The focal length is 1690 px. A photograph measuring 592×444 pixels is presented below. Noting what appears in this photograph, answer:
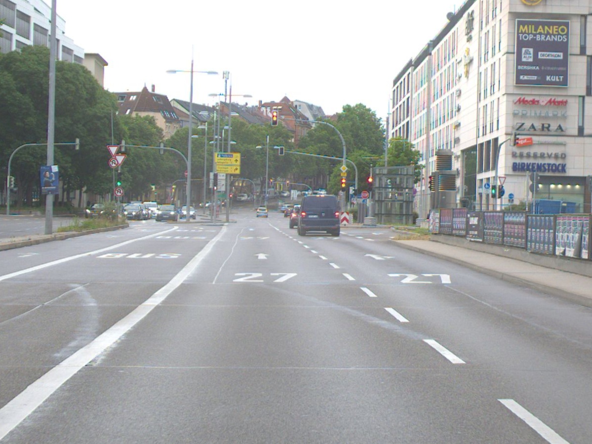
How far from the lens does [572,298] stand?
2857 cm

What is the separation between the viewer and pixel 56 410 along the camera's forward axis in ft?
41.6

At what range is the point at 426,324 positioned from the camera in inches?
883

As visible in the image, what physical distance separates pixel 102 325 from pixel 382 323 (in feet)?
11.9

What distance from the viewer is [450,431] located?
11450 mm

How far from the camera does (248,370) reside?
15.7 metres

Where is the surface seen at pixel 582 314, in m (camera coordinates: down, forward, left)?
(1.37, 25.11, -4.27)

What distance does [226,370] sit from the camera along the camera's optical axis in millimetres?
15973

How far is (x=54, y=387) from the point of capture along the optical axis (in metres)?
14.2

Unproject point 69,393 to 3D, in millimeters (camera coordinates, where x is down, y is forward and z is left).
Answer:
(1378, 13704, 1833)

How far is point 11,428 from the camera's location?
1163 centimetres

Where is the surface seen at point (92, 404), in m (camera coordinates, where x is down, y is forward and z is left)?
(1.39, 12.99, 1.56)

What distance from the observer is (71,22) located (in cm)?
7113
